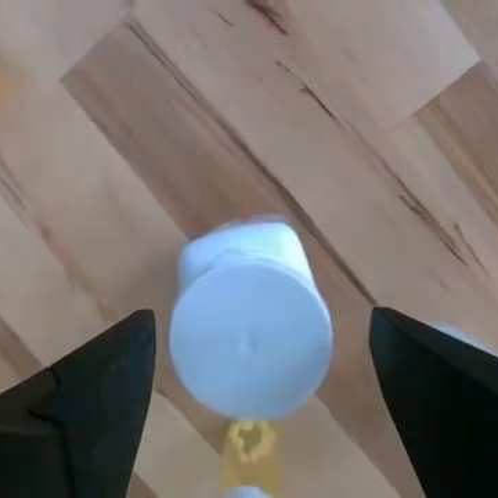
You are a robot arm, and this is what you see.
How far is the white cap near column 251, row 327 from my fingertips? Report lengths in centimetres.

The separation between the fingertips and the white cap near column 251, row 327 measures 0.6 centimetres.

